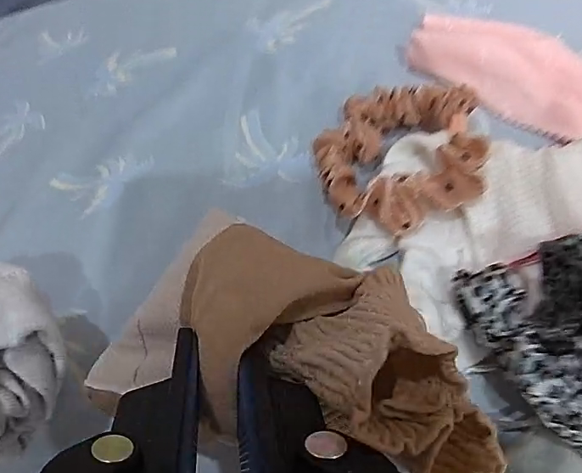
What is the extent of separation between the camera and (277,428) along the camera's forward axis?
0.086 m

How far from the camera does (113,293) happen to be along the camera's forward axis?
8.11 inches

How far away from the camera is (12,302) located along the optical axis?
0.429ft

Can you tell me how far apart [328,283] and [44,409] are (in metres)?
0.090

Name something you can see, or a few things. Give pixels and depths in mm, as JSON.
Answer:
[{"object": "white knit sock", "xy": [510, 193], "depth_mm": 179}, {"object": "brown dotted scrunchie", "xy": [393, 151], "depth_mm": 201}, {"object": "black-and-white speckled cloth", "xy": [579, 329], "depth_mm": 124}, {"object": "pink sock", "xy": [528, 73], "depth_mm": 213}, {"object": "thin tan stocking", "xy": [299, 312], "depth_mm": 113}]

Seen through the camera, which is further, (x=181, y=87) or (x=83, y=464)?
(x=181, y=87)

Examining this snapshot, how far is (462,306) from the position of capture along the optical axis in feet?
0.528

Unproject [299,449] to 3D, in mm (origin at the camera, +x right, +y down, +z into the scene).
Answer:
(2, 34, 80)

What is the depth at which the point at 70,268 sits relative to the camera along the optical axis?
217 mm

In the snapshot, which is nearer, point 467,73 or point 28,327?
point 28,327

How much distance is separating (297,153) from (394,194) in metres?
0.056

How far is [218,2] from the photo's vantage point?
303 mm

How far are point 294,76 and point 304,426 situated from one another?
19.9cm

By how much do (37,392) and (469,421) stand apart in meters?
0.115

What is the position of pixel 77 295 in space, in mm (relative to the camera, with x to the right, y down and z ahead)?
(-89, 25, 208)

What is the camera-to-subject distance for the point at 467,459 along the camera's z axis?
0.373ft

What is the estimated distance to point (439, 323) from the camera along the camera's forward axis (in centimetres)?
16.7
